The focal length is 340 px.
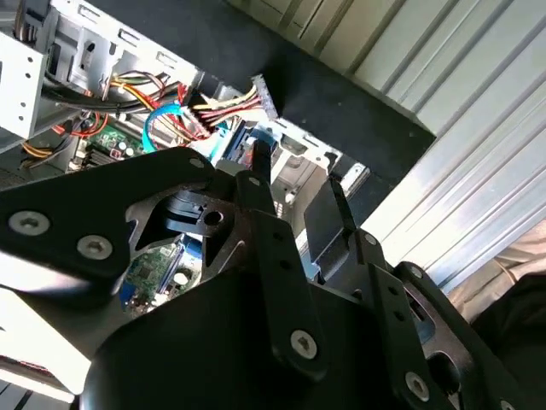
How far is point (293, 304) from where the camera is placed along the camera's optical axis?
2.82 inches

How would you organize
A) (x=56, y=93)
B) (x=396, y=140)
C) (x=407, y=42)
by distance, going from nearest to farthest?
(x=396, y=140) < (x=56, y=93) < (x=407, y=42)

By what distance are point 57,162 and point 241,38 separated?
1.113ft

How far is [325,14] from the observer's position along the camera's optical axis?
0.311m

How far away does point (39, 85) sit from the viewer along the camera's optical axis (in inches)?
7.99

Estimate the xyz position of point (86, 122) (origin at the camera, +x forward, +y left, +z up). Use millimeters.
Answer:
(361, 200, 87)

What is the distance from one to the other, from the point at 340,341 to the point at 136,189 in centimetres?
6.2

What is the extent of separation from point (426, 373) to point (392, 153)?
0.460 feet

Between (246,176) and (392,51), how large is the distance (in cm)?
27.7

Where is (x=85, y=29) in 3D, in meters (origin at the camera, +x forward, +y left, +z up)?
(0.277, 0.155, 0.144)

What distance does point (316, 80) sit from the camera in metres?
0.176

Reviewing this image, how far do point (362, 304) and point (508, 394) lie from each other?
0.136 ft

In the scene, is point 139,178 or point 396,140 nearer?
point 139,178

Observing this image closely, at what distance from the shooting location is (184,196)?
0.332 feet

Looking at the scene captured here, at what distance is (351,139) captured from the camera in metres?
0.190

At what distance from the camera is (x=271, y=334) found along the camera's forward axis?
63 mm

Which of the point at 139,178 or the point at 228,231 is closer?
the point at 139,178

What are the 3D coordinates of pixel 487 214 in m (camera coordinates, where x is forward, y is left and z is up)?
(0.402, -0.259, -0.014)

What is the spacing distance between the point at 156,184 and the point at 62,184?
0.022 m

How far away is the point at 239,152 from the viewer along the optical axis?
0.736ft

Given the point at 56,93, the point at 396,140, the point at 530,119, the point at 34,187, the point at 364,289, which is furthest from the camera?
the point at 530,119

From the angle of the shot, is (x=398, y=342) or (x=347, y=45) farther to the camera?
(x=347, y=45)

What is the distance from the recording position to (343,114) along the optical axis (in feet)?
0.602
